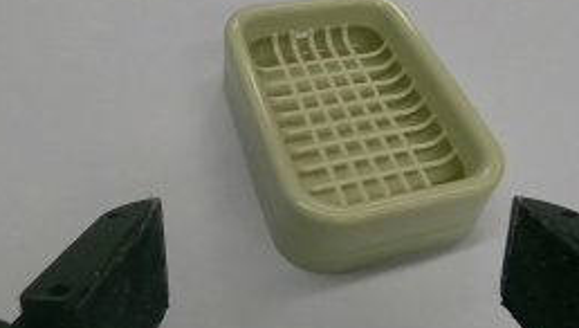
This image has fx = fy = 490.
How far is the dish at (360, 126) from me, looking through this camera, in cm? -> 20.8
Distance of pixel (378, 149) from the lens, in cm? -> 20.1
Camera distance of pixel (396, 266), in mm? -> 180
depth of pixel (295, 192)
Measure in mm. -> 161
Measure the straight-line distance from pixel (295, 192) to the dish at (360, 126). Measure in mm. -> 60
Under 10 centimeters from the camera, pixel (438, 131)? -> No
